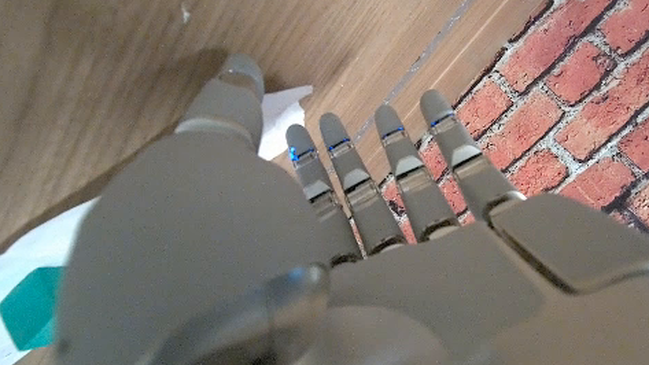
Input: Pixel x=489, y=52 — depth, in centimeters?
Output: 45.1 centimeters
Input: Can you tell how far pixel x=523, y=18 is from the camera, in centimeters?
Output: 43.4 centimeters
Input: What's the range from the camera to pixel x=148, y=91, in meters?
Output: 0.133 meters
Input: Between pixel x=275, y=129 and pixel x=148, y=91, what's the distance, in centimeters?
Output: 8.2 centimeters
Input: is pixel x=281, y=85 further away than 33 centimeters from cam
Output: no
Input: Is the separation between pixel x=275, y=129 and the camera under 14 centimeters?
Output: no
